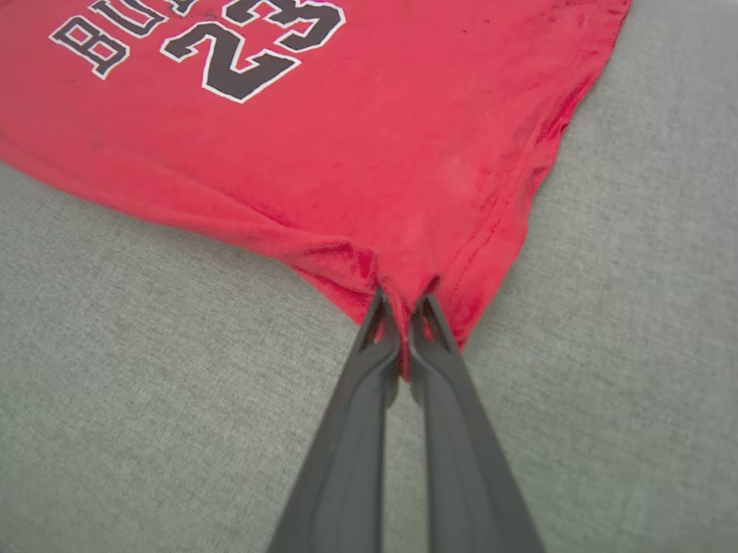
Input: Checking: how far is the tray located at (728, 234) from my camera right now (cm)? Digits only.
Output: tray not visible
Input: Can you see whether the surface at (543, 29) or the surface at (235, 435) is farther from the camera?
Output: surface at (543, 29)
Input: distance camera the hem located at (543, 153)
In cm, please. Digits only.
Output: 17.2
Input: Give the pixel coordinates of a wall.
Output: not in view
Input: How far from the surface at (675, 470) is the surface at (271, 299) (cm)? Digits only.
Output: 16.6
